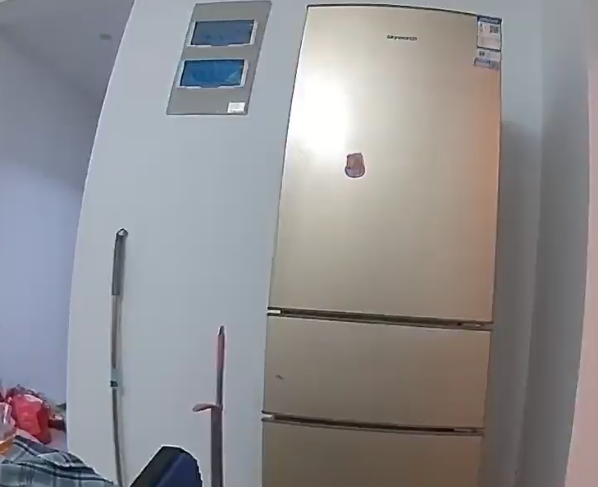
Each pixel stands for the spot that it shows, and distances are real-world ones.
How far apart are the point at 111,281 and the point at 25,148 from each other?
1952mm

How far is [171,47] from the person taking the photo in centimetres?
193.8

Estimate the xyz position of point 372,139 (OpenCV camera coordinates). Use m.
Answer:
(0.172, -0.254, 1.200)

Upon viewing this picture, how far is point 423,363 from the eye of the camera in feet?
3.61

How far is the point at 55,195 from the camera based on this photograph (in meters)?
3.44

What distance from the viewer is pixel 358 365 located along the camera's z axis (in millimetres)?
1125

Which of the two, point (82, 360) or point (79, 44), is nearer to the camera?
point (82, 360)

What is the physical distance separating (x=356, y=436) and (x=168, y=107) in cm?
141.4

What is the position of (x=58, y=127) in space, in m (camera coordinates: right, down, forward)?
(-1.823, -0.887, 3.411)

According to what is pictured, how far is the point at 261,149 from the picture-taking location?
1796mm

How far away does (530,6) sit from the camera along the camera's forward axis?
1733 millimetres

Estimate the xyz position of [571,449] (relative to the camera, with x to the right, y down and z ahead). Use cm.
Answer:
(68.3, 52.3, 107.2)

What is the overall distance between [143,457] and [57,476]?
4.498 ft

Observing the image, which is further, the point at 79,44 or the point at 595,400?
the point at 79,44

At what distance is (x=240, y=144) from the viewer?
1.81 metres

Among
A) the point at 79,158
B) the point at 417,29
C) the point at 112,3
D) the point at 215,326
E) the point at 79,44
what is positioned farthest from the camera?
the point at 79,158

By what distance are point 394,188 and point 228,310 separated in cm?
80.9

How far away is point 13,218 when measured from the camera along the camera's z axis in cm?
305.3

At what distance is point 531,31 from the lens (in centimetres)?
171.9

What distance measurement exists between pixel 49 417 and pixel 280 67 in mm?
2528

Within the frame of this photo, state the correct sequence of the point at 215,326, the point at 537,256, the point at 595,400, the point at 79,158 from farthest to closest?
the point at 79,158
the point at 215,326
the point at 537,256
the point at 595,400

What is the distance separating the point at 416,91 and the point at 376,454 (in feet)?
2.90
